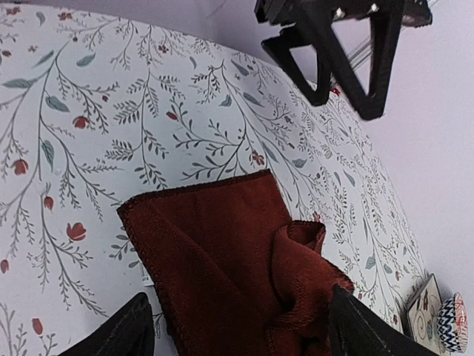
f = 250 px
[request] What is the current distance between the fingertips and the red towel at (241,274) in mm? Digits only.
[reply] 76
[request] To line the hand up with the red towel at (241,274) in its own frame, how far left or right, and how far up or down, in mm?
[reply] 1 to the right, then 46 down
